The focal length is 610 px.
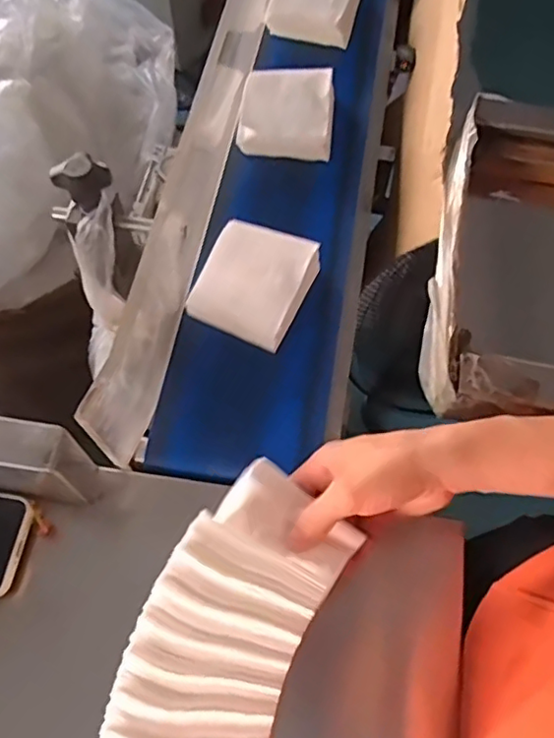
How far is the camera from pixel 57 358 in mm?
994

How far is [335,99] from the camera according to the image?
2.236 ft

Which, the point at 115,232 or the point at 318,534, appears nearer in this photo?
the point at 318,534

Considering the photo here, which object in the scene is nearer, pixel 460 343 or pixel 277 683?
pixel 277 683

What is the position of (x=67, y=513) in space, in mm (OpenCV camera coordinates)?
(-169, 117, 492)

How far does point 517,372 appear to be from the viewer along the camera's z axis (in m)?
0.449

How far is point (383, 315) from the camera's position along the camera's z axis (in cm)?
122.4

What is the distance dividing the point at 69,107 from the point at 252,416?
0.671 m

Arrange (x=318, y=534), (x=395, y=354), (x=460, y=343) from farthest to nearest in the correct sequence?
1. (x=395, y=354)
2. (x=460, y=343)
3. (x=318, y=534)

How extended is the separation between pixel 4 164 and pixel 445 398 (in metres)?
0.638

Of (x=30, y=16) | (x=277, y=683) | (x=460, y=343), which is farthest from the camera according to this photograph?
(x=30, y=16)

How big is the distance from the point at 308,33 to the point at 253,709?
71.5 centimetres

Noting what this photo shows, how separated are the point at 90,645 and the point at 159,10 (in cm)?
182.3

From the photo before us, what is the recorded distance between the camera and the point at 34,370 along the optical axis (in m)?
1.016

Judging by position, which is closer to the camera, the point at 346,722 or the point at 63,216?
the point at 63,216

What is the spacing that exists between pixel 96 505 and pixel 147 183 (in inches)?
16.56

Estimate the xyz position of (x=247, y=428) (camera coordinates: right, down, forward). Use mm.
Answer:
(-26, 54, 541)

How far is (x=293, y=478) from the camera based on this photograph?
0.441 meters

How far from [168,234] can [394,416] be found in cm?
102.4

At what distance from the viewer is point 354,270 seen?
0.593m

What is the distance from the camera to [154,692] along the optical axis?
1.160ft

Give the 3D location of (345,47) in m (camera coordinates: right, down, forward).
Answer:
(0.083, -0.383, 0.734)

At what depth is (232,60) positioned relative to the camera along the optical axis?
677 millimetres
